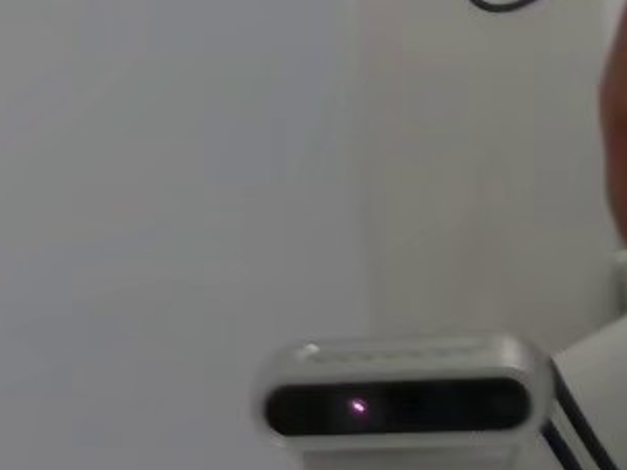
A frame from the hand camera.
Report the point-to-point distance between the surface at (260, 184) and the surface at (298, 91).
Options: 6 cm | 10 cm | 15 cm
6 cm
Find the distance between the surface at (518, 95) and the camera.
Options: 69 cm | 140 cm | 34 cm | 17 cm
140 cm
Is the surface at (221, 351) out past 200 cm from the camera?
Options: Yes | No
No
Work out how far the surface at (364, 147) is from the surface at (370, 215).
Options: 4 cm | 16 cm | 31 cm | 8 cm
4 cm
Is it more than 52 cm from the camera to the surface at (370, 215)?
Options: Yes | No
Yes
Estimate, in the real 3D scene, the distance from the surface at (221, 351) to the surface at (582, 161).
Options: 77 cm | 36 cm | 17 cm | 164 cm
77 cm
i need the depth for the surface at (364, 147)
Options: 38 cm | 161 cm | 78 cm
78 cm
